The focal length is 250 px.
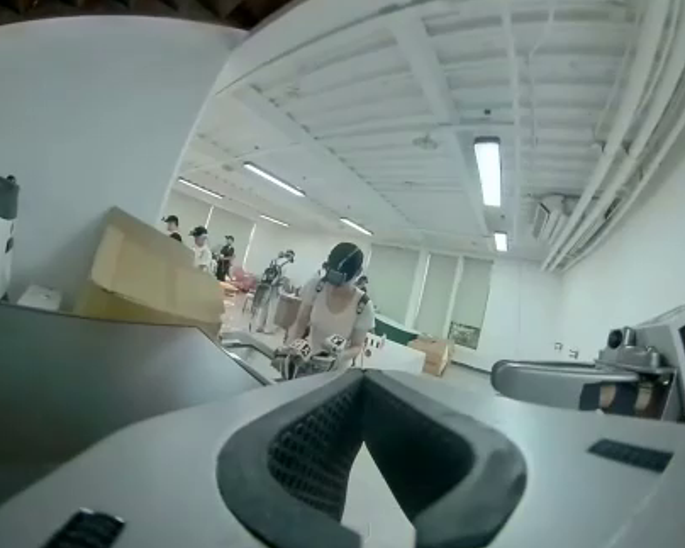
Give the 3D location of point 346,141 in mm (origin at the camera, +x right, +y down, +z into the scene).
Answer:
(38, -1511, 2683)

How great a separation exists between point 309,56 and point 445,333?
209.14 inches

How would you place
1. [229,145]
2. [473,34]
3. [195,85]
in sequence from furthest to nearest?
[229,145], [195,85], [473,34]

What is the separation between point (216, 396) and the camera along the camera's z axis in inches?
16.05

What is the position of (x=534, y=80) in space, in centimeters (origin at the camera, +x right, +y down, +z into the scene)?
(124.7, -123.3, 112.1)

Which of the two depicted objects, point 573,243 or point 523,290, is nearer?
point 573,243

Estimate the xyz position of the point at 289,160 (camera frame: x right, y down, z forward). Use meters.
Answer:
(-0.797, -1.650, 3.478)

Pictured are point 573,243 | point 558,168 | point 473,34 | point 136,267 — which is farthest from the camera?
point 573,243

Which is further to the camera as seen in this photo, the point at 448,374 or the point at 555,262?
the point at 448,374

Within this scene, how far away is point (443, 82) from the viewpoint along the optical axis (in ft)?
4.619

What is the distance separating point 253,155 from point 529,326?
582.4 centimetres

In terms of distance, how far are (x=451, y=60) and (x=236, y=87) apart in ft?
5.476

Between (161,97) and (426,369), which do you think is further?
(426,369)

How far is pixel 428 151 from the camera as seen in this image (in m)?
2.421

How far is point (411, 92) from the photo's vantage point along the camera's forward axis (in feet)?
5.443

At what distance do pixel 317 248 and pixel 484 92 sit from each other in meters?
4.123

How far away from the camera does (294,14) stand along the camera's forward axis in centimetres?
95.1

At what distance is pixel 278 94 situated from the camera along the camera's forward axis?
2.063 metres

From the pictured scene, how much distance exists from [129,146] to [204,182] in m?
3.930

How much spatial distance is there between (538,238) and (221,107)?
4670mm

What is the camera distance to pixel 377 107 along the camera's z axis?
1.966 m

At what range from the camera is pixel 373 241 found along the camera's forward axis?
595.2 cm

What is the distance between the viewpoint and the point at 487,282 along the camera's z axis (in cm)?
498.2
